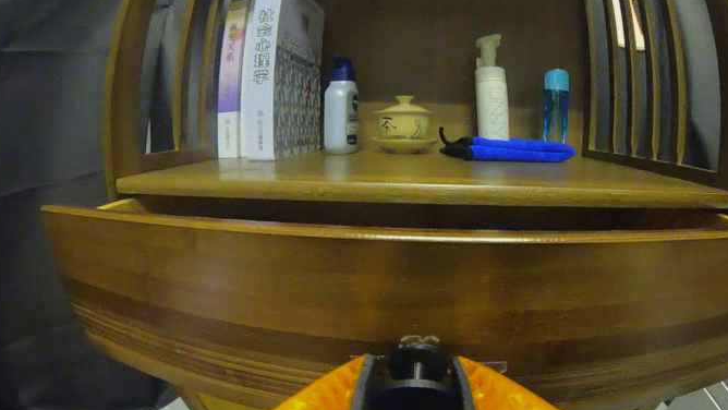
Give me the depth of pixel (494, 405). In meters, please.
0.093
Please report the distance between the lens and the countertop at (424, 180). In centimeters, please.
24.3
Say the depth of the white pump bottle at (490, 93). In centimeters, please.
44.1
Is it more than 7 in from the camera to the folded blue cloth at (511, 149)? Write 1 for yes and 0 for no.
1
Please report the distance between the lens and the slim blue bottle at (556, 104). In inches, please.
16.6
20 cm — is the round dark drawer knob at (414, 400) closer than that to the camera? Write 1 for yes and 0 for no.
1
